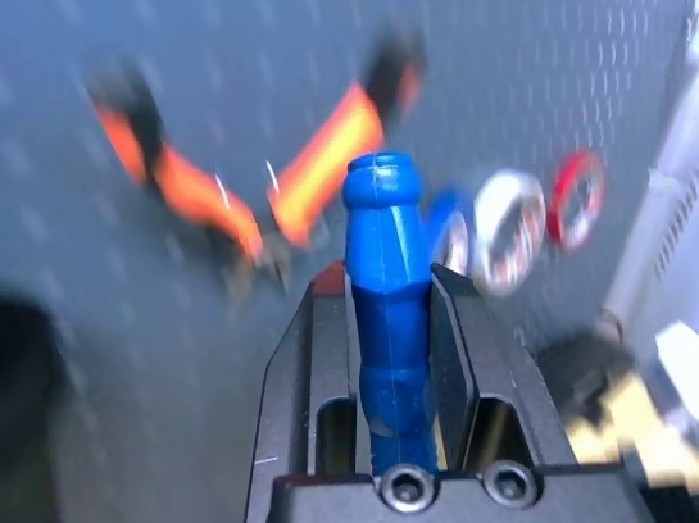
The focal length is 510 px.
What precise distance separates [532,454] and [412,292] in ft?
0.169

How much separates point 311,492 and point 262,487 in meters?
0.012

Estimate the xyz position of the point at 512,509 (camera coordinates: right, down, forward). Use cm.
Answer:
(1.8, 2.8, 5.5)

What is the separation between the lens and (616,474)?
0.191ft

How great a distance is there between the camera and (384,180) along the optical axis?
0.358 feet

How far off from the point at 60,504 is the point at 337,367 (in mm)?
173

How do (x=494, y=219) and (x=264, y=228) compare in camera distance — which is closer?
(x=264, y=228)

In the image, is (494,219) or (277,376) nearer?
(277,376)

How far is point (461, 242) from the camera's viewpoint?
0.942 ft

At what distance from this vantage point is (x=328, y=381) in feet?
0.265

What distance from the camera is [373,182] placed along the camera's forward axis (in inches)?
4.29

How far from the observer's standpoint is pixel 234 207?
0.647 feet

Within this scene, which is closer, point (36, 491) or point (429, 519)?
point (429, 519)

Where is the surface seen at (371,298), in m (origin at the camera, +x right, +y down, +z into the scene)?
(0.005, 0.008, 0.114)

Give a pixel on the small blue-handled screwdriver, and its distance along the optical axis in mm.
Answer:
[391,290], 113 mm

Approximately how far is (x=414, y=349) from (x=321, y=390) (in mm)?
45

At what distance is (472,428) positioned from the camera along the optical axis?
8.1 cm

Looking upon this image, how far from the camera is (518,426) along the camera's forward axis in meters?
0.074
